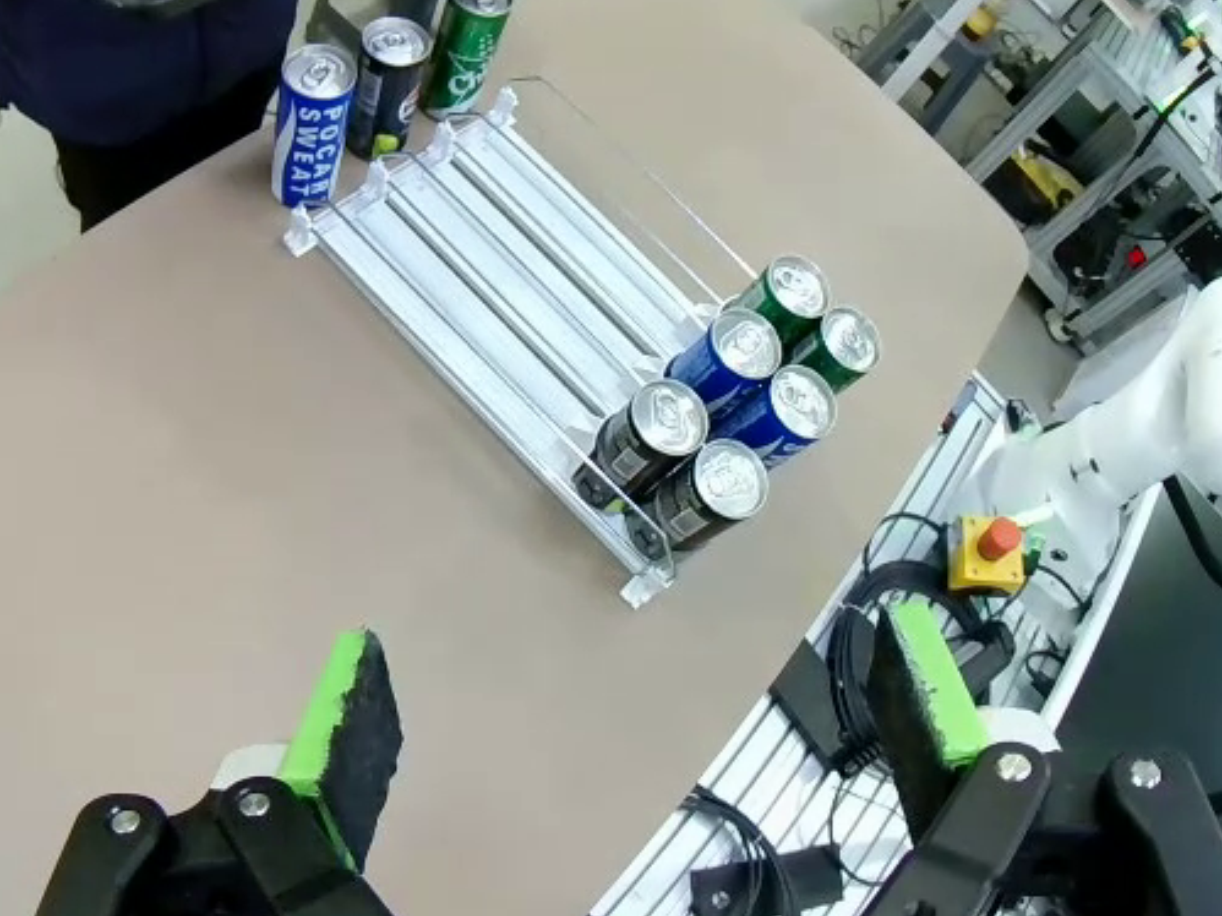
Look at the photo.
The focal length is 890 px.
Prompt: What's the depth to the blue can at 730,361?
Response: 55.7 cm

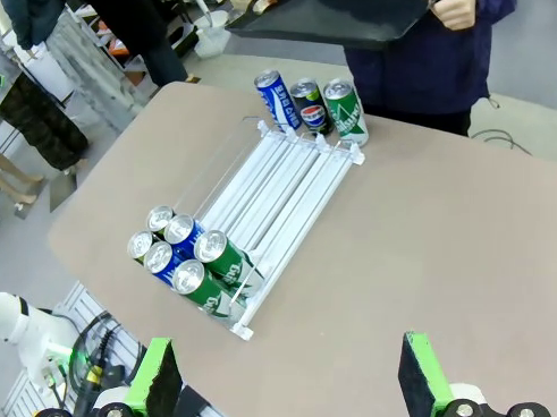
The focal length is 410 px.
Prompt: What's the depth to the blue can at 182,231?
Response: 59.7 cm

